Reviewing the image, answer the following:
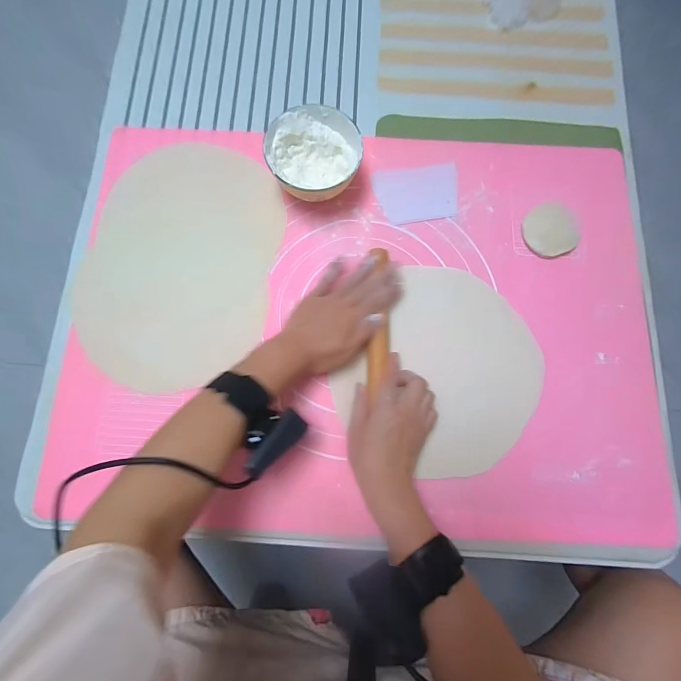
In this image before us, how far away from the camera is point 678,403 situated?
3.102 ft

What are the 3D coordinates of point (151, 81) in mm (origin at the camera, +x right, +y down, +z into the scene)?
(-272, -374, 524)

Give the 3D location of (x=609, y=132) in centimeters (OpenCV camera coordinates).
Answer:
(38.1, -29.4, 51.4)

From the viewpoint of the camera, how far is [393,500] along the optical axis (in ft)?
1.091

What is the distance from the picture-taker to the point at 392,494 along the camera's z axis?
33.5 centimetres

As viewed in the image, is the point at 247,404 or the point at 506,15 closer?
the point at 247,404

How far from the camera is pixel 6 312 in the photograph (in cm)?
129.0

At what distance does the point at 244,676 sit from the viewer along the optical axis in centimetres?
38.6

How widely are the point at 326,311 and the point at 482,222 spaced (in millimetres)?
252

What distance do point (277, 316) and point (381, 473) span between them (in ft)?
0.735

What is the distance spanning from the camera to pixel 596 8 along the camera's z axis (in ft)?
1.801

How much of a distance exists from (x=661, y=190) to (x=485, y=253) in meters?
0.934

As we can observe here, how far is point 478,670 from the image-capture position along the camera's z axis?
272mm

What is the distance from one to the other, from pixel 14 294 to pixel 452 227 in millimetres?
1511

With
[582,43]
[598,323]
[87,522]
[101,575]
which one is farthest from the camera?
[582,43]

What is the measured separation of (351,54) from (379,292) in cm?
38.6

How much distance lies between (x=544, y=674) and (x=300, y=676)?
26.7cm

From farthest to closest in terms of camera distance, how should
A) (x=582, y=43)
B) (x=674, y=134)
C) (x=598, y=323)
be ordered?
1. (x=674, y=134)
2. (x=582, y=43)
3. (x=598, y=323)

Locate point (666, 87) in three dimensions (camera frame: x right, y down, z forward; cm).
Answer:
(92.6, -71.9, 103.0)

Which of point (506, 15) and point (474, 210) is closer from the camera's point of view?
point (474, 210)

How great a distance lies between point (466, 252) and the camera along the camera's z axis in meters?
0.468

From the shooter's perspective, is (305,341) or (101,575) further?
(305,341)

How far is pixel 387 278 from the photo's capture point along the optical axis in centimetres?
43.3
